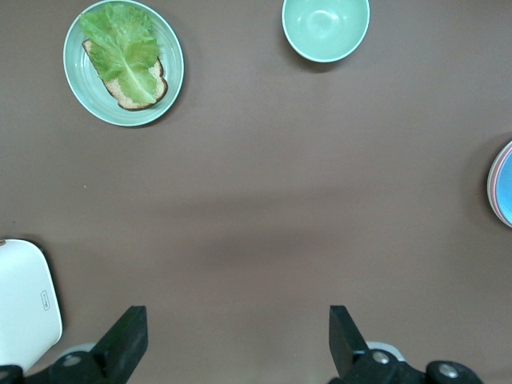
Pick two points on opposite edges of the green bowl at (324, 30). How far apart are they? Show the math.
Actual size ≈ 13.0 cm
Opposite edges: (284, 31), (366, 31)
Size in pixels = 366 − 284 = 82 px
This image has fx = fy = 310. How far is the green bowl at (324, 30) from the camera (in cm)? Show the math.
Depth = focal length × actual size / size in pixels = 310 × 13.0 / 82 = 49.1 cm
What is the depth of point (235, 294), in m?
0.62
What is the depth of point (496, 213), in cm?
56.8
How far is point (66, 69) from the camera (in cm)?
51.1
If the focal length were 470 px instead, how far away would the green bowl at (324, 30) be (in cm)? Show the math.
Depth = focal length × actual size / size in pixels = 470 × 13.0 / 82 = 74.5 cm
